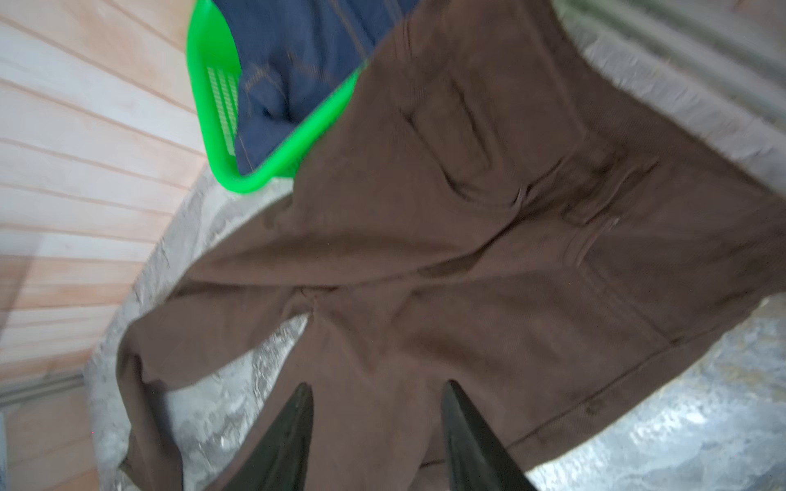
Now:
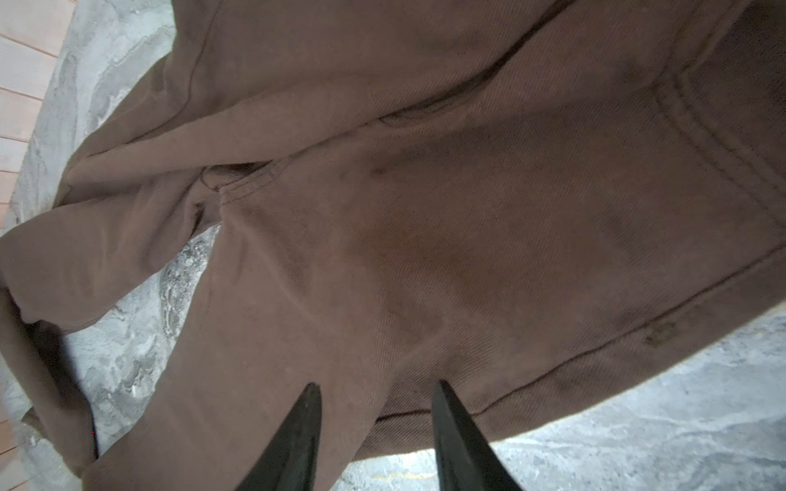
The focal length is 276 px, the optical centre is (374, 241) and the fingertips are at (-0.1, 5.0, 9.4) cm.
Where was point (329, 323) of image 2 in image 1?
[386, 393]
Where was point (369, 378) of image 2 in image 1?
[416, 432]
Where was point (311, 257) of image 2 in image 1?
[374, 347]
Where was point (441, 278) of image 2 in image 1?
[458, 367]
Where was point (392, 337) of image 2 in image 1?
[430, 404]
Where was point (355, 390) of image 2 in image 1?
[405, 440]
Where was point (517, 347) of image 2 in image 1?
[508, 413]
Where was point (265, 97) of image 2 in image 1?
[348, 250]
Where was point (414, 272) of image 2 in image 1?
[441, 362]
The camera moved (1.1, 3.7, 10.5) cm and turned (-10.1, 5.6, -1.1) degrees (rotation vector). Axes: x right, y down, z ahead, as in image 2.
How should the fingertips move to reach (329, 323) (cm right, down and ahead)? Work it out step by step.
Match in image 1: (386, 393)
Lens distortion: small
Corrected for the turn = (386, 393) rotated by (10.1, -5.6, 1.1) degrees = (357, 335)
Disparity in x = 357 - 329 = 28 px
Pixels from centre = 357 - 374 = -17 px
Depth = (focal length * move right - pixels from centre * move ahead) / disparity = (276 * 1.1 - (-17) * 10.5) / 28 = (303.6 - (-178.5)) / 28 = 482.1 / 28 = 17.2 cm
Right of the camera: about -2.8 cm
Down from the camera: about 4.8 cm
From the fingertips = (right, down, depth) - fingertips = (-2.8, 4.8, 17.2) - (-0.1, 5.0, 9.4) = (-2.7, -0.2, 7.8) cm
Between the fingers? no
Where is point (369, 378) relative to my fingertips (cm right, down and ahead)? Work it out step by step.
Match in image 1: (416, 432)
Lens distortion: small, but non-square pixels can throw off triangulation
Depth by eye: about 15.2 cm
Right of the camera: about -0.3 cm
Down from the camera: about 7.1 cm
From the fingertips = (right, down, depth) - fingertips = (-0.3, 7.1, 15.2) - (-0.1, 5.0, 9.4) = (-0.2, 2.1, 5.8) cm
Between the fingers? no
